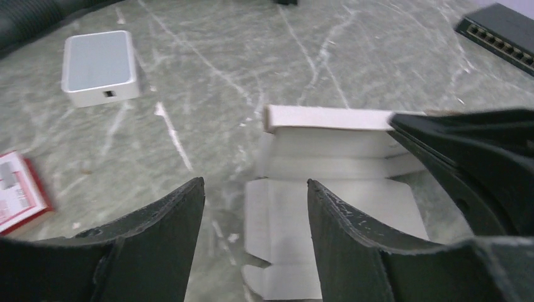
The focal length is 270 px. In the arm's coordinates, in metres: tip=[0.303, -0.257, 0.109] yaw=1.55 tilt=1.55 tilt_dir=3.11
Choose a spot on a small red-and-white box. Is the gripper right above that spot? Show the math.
Small red-and-white box: at (26, 207)
Where the gripper would land: (247, 243)
Gap right in the image ≈ -0.173 m
Gap up in the image ≈ 0.016 m
Image right, in the arm's axes = (cos(yaw), sin(yaw)) = (cos(1.55), sin(1.55)) = (0.021, 1.000)
Image up, in the arm's axes = (-sin(yaw), cos(yaw)) = (-1.000, 0.021)
Move = gap right * image right + gap up * image up = -0.173 * (0.021, 1.000) + 0.016 * (-1.000, 0.021) = (-0.020, -0.173) m
Goal = tip + move = (0.303, -0.257) + (-0.020, -0.173) = (0.283, -0.430) m
Distance to move = sqrt((-0.020)^2 + (-0.173)^2) = 0.174 m
Lined up (within 0.02 m)? 0.174 >= 0.02, so no
